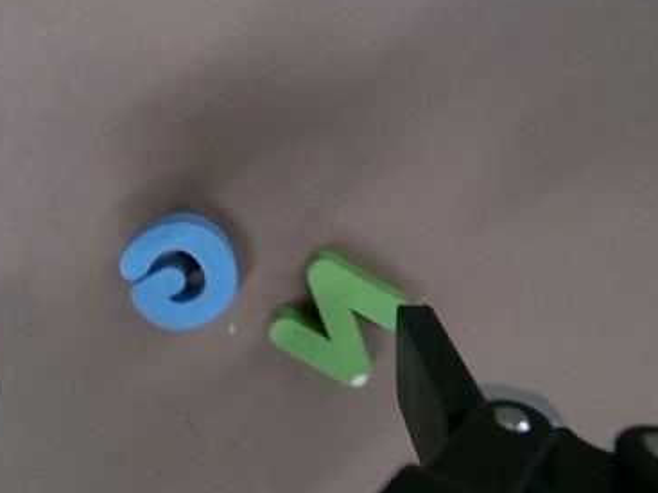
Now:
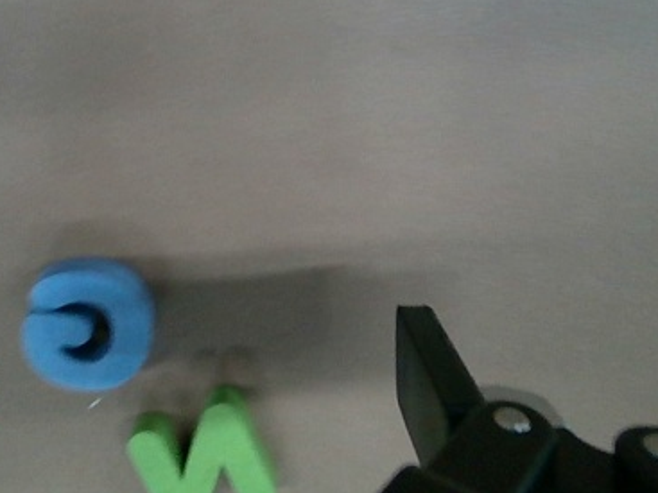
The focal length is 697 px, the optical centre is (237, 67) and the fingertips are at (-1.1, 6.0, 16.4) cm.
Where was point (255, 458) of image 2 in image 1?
[372, 287]
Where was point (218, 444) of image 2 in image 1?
[337, 294]
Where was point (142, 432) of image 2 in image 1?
[274, 324]
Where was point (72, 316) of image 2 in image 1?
[164, 269]
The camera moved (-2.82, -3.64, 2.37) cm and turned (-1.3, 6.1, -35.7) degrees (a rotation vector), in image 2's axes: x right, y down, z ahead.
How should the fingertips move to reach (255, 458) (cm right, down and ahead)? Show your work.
Match in image 1: (372, 287)
Lens distortion: small
With the camera's turn undone = (372, 287) rotated by (1.3, -6.1, 35.7) degrees = (154, 284)
Shift in y = 284 - 458 = -174 px
Pixels from centre = 284 - 67 = 217 px
Depth = (focal length · move down - pixels from centre · move ahead) / shift = (697 · (-3.64) - 217 · 2.37) / (-174) = (-2537.08 - 514.29) / (-174) = -3051.37 / (-174) = 17.5 cm
Right of the camera = (x - centre x) · depth / focal length = (255 - 237) · 17.5 / 697 = 0.5 cm
Down from the camera = (y - centre y) · depth / focal length = (458 - 67) · 17.5 / 697 = 9.8 cm
From the fingertips = (right, down, depth) - fingertips = (0.5, 9.8, 17.5) - (-1.1, 6.0, 16.4) = (1.6, 3.8, 1.1) cm
Between the fingers? no
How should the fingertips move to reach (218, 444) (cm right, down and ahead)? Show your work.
Match in image 1: (337, 294)
Lens distortion: small
With the camera's turn undone = (337, 294) rotated by (1.3, -6.1, 35.7) degrees = (121, 271)
Shift in y = 271 - 444 = -173 px
Pixels from centre = 271 - 67 = 204 px
Depth = (focal length · move down - pixels from centre · move ahead) / shift = (697 · (-3.64) - 204 · 2.37) / (-173) = (-2537.08 - 483.48) / (-173) = -3020.56 / (-173) = 17.5 cm
Right of the camera = (x - centre x) · depth / focal length = (218 - 237) · 17.5 / 697 = -0.5 cm
Down from the camera = (y - centre y) · depth / focal length = (444 - 67) · 17.5 / 697 = 9.5 cm
From the fingertips = (right, down, depth) - fingertips = (-0.5, 9.5, 17.5) - (-1.1, 6.0, 16.4) = (0.6, 3.5, 1.1) cm
Between the fingers? no
